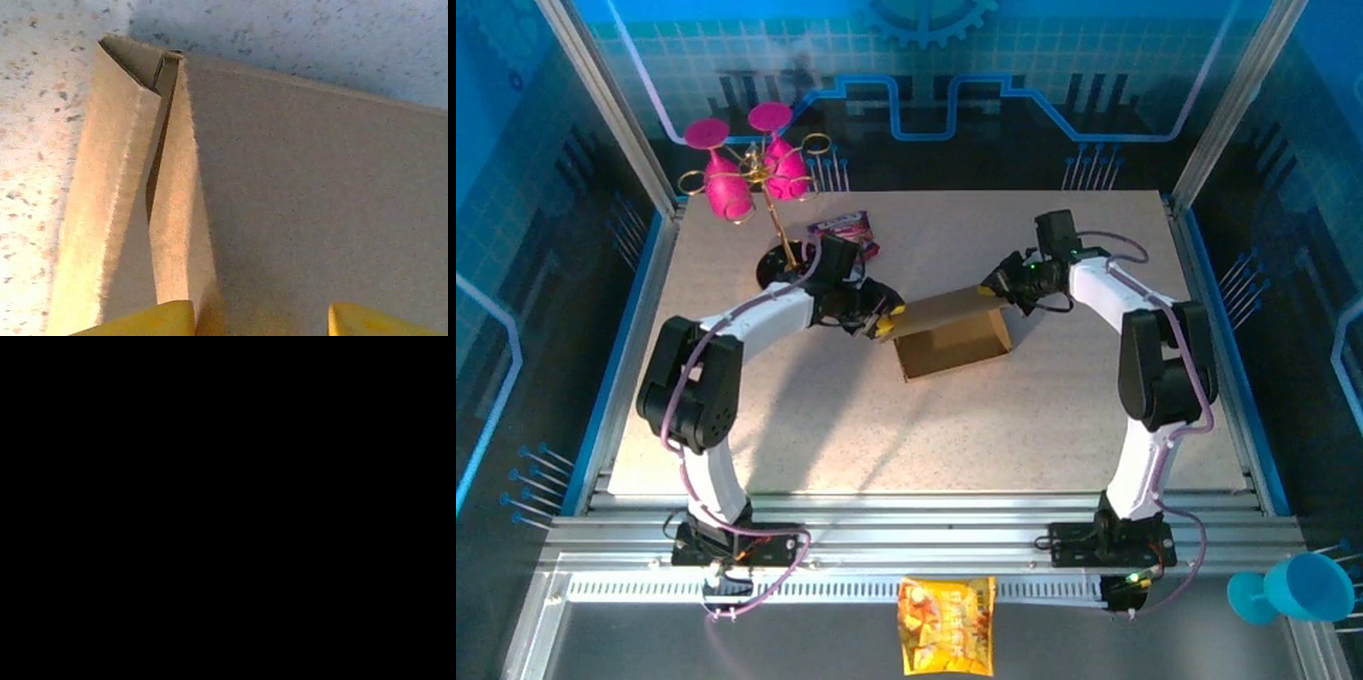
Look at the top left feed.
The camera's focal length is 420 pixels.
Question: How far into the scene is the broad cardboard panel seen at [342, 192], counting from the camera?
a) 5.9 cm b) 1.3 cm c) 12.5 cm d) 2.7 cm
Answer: c

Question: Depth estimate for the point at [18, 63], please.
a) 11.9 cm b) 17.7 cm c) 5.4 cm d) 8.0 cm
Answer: a

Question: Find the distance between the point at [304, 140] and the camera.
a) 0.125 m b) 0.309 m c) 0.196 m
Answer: a

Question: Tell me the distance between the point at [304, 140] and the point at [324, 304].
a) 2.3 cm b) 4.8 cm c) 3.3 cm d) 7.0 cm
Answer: b

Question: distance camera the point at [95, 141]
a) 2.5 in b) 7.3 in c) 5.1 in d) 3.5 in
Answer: c

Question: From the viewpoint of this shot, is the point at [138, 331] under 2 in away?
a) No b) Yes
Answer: a

